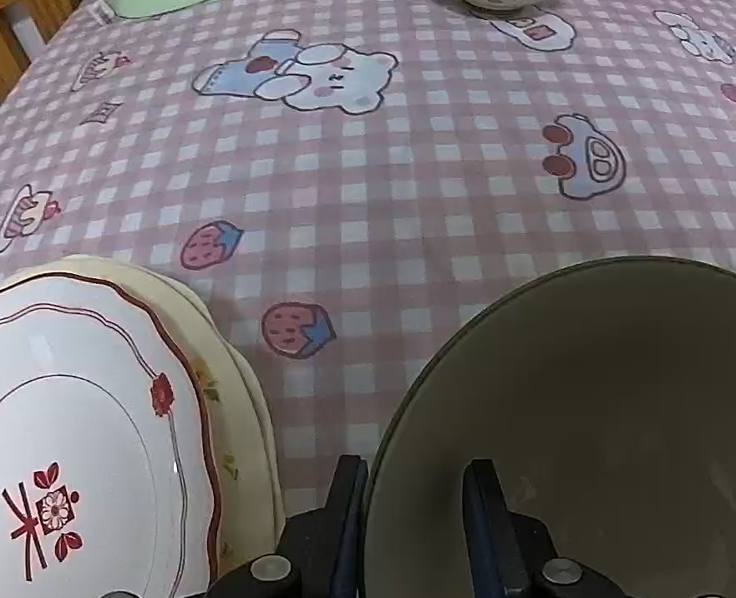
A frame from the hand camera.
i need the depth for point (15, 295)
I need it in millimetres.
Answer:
174 mm
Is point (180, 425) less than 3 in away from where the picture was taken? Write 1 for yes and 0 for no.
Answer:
0
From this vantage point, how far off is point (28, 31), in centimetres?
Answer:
53 cm
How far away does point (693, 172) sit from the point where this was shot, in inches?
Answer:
10 in
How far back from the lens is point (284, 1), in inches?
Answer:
14 in
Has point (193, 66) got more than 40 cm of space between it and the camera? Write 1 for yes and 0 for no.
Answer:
0
